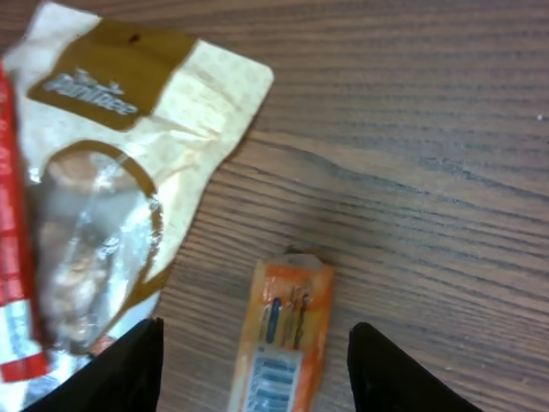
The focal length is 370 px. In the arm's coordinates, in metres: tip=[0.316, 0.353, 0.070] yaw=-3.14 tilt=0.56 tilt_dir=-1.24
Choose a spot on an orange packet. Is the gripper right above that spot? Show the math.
Orange packet: at (278, 371)
Spot straight below the gripper: (274, 319)
Gap right in the image: about 0.001 m
Gap up in the image: about -0.016 m
Image right, in the arm's axes = (cos(yaw), sin(yaw)) = (cos(-3.14), sin(-3.14)) = (-1.000, -0.002)
Image up, in the arm's axes = (-sin(yaw), cos(yaw)) = (0.002, -1.000)
Move = gap right * image right + gap up * image up = 0.001 * (-1.000, -0.002) + (-0.016) * (0.002, -1.000) = (-0.001, 0.016) m
Goal = tip + move = (0.316, 0.353) + (-0.001, 0.016) = (0.315, 0.369) m
Length of the move = sqrt((-0.001)^2 + 0.016^2) = 0.016 m
Lined up (within 0.02 m)? 0.016 < 0.02, so yes
